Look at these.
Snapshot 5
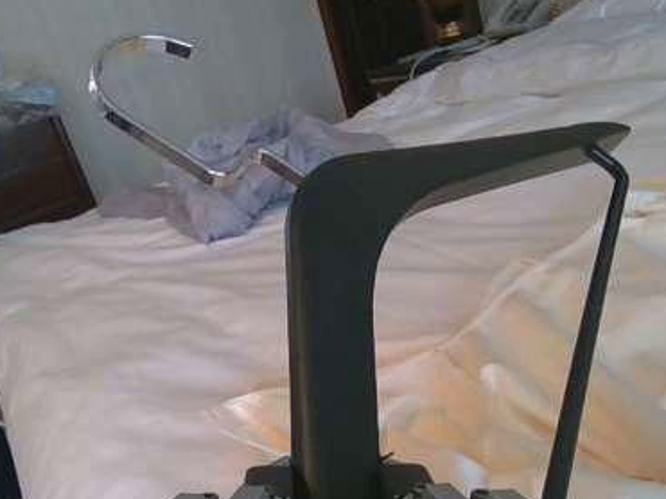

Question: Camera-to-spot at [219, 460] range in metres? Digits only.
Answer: 0.46

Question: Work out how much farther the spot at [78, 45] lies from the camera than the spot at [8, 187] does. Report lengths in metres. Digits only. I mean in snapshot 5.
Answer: 0.53

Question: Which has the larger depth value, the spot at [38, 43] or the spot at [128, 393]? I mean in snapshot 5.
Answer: spot at [38, 43]

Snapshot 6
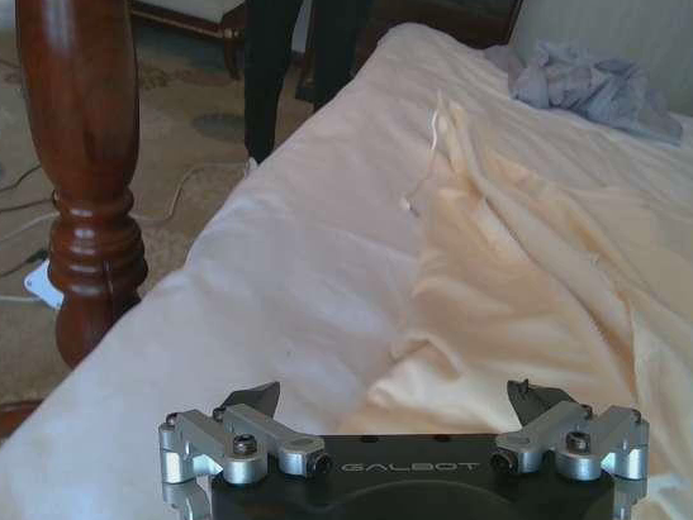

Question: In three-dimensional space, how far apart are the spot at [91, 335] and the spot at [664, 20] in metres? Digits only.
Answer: 3.69

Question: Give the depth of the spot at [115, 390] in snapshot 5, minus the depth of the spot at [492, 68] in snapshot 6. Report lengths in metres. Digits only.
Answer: -0.72

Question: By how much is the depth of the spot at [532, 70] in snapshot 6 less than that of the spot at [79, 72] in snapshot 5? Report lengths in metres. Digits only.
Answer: 2.21

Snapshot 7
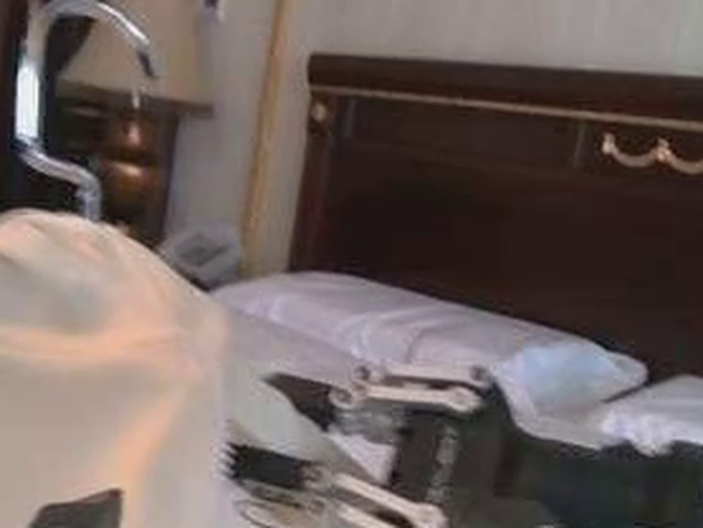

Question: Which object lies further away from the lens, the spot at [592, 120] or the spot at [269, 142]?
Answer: spot at [269, 142]

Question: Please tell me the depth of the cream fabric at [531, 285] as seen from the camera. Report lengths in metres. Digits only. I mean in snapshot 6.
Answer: 0.35

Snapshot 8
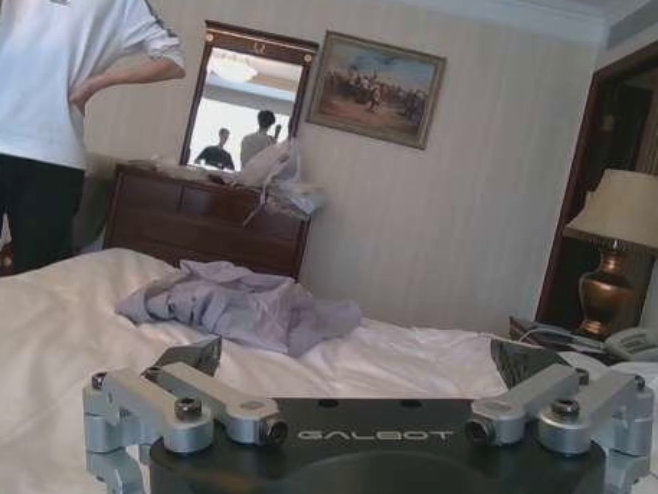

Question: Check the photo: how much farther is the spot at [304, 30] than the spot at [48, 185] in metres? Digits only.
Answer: 2.01

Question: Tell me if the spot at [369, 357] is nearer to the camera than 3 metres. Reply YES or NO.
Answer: YES

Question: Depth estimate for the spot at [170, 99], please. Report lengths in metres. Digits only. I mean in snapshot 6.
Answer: 2.44

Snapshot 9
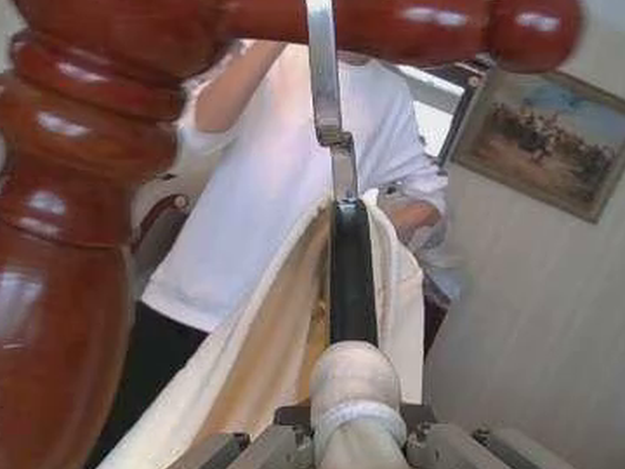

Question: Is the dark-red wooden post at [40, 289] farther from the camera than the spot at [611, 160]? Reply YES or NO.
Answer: NO

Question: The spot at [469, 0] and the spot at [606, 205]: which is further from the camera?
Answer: spot at [606, 205]

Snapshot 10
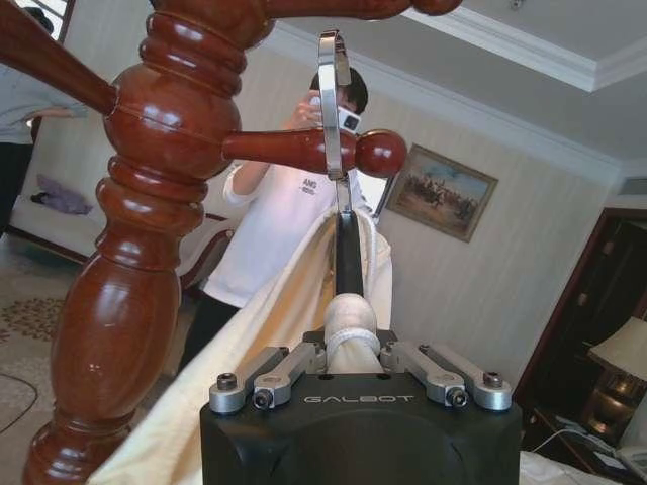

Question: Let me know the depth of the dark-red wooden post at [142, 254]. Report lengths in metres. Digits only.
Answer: 0.27

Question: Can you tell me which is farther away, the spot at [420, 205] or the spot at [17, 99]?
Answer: spot at [420, 205]

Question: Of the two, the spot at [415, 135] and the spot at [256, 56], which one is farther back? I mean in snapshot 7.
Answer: spot at [256, 56]

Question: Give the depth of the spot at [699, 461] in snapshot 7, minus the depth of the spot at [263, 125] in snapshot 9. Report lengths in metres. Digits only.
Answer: -0.96

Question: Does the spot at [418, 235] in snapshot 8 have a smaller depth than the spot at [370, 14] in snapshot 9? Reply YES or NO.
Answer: NO

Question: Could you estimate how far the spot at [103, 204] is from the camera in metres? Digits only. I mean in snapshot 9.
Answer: 0.26

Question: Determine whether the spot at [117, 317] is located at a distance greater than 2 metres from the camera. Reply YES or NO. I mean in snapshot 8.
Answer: NO

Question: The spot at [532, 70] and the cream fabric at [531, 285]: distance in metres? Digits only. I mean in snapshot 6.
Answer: 0.87

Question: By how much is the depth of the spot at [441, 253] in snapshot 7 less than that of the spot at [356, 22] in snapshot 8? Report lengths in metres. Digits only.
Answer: 1.32

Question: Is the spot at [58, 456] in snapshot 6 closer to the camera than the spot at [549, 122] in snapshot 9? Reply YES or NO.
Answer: YES

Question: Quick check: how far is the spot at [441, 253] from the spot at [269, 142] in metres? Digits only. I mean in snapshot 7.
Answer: 0.66

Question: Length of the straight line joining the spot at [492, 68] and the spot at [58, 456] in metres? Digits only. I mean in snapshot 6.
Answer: 1.35

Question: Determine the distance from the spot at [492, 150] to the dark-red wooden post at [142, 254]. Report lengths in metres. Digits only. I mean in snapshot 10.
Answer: 3.59

